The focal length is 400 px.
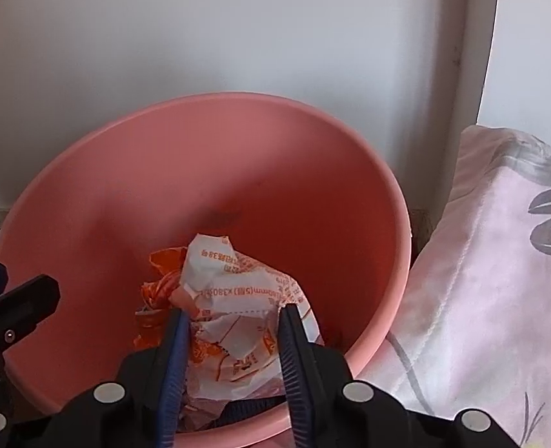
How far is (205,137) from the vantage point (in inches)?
10.80

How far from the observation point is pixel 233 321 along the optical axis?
121 millimetres

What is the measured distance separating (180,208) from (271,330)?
0.691 feet

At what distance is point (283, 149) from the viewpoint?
265 millimetres

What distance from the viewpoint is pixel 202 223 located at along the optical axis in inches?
13.00

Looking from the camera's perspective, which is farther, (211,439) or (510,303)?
(510,303)

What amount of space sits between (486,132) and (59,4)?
24.05 inches

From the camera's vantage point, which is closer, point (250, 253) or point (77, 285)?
point (77, 285)

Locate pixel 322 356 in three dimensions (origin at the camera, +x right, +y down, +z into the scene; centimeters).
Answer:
(1.2, 3.2, 9.3)

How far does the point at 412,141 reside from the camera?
25.64 inches

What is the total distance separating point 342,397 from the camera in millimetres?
76

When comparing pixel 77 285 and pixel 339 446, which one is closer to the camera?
pixel 339 446

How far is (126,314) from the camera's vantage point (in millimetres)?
304

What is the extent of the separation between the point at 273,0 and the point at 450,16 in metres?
0.257

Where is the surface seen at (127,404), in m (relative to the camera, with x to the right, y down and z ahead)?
(-0.029, 0.037, 0.071)

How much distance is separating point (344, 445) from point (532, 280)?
17.6cm

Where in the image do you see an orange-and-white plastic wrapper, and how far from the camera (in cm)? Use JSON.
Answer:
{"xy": [230, 306], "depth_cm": 12.1}

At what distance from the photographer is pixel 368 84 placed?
0.579 meters
